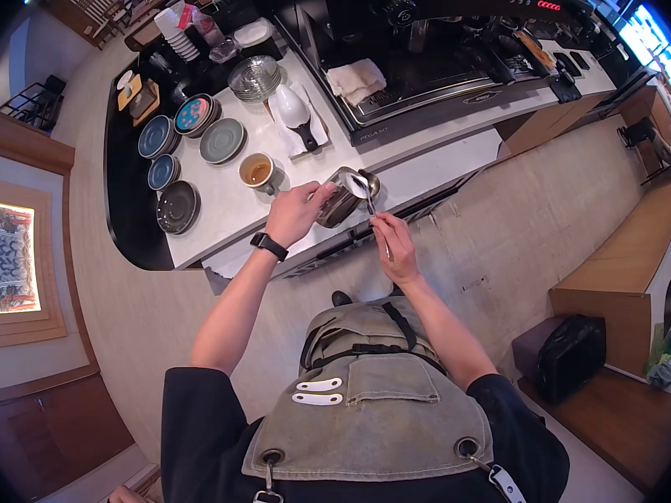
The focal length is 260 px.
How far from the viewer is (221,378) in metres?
0.323

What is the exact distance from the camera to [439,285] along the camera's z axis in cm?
139.3

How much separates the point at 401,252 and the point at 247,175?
0.406 m

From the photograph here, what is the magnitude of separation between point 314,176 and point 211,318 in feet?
1.310

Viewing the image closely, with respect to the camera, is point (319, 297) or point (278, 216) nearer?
point (278, 216)

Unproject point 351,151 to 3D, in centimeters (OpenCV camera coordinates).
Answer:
(3.8, -23.9, 58.9)

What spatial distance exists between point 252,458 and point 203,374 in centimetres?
17.1

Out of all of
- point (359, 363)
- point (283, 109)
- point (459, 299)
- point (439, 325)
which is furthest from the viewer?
point (459, 299)

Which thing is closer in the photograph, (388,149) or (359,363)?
(359,363)

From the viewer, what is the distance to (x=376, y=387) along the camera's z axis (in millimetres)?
292

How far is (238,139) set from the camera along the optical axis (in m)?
0.607

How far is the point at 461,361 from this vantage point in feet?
1.287

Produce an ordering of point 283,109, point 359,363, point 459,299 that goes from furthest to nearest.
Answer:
point 459,299, point 283,109, point 359,363

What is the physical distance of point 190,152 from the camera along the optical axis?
2.063 ft

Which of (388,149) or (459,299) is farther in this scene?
(459,299)

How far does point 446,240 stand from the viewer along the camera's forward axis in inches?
55.33

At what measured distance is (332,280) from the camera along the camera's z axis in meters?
1.457

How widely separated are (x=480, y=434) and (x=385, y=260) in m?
0.343

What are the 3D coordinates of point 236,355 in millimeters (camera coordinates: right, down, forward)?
(-151, 159, 353)

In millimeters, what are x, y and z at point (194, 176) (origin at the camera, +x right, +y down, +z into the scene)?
(-398, -212, 632)

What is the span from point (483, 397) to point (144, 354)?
7.518ft

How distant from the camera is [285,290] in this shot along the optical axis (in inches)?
59.09

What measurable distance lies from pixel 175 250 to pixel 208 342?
42.8cm
